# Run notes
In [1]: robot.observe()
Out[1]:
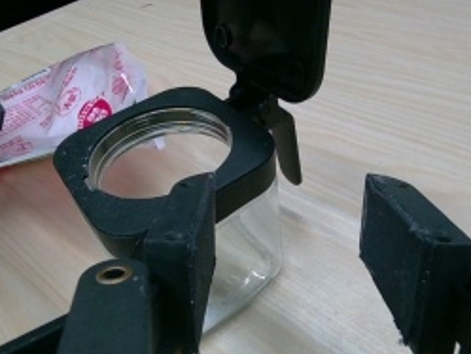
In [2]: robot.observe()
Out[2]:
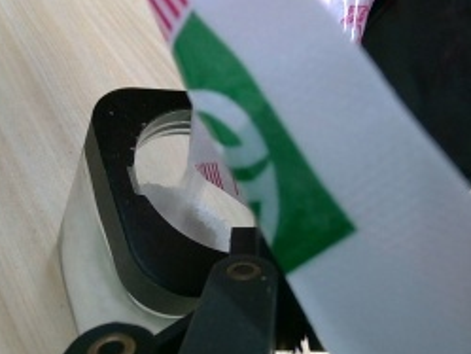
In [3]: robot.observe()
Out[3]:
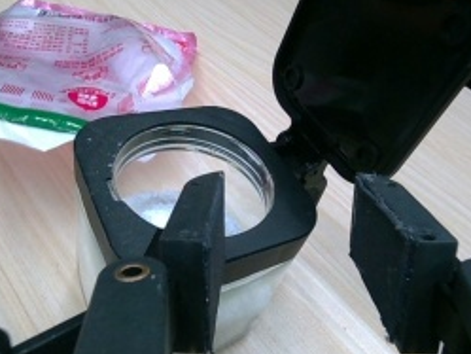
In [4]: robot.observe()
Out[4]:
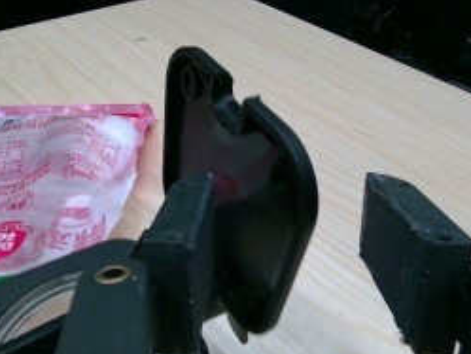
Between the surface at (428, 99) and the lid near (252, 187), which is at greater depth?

the surface at (428, 99)

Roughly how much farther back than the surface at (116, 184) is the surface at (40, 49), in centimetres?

19.7 centimeters

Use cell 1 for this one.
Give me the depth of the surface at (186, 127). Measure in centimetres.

19.1 centimeters

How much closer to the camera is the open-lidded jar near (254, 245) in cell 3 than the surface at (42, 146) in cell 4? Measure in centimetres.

14.0 centimeters

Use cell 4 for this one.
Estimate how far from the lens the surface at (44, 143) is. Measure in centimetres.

27.4 centimeters

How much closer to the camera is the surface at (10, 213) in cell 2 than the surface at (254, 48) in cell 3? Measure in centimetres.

23.7 centimeters

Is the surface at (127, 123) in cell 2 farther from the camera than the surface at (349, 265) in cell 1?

no

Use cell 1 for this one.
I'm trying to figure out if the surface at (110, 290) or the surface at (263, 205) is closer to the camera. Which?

the surface at (110, 290)

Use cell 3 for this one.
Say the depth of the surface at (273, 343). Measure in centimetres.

19.5 centimeters

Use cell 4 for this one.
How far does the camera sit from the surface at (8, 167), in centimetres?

26.2 centimeters

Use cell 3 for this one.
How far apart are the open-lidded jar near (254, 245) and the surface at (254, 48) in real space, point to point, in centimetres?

32.6 centimeters

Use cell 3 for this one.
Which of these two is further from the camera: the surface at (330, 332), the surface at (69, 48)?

the surface at (69, 48)

